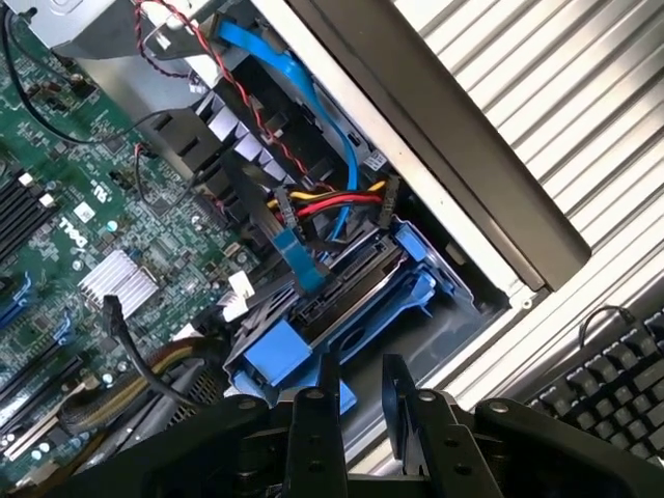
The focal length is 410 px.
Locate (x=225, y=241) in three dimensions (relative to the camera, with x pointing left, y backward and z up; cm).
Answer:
(8.5, -32.9, 1.0)

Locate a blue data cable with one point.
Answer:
(302, 259)

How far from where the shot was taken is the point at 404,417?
11.3 centimetres

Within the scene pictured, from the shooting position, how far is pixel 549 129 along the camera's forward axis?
35.4 centimetres

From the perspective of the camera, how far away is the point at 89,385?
322 mm

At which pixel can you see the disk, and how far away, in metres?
[349,282], 0.202 metres

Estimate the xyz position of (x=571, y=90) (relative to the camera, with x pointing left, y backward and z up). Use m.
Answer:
(-0.206, -0.348, 0.140)

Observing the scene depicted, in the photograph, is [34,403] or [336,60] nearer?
[336,60]

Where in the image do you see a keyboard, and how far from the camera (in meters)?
(611, 384), 0.346 meters

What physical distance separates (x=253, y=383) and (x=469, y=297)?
11.4 centimetres

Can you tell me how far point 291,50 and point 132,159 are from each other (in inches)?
7.83

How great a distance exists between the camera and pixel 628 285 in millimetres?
370

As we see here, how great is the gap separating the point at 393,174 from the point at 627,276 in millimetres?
311

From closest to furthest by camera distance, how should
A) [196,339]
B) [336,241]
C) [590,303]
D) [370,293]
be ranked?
[370,293]
[336,241]
[196,339]
[590,303]

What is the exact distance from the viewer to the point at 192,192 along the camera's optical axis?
1.061 ft

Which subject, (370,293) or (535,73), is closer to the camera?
(370,293)

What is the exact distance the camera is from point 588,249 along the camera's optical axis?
0.191 meters

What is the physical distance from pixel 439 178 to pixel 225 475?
14.1 centimetres

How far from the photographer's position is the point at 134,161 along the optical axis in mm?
318

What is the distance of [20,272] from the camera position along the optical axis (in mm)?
322
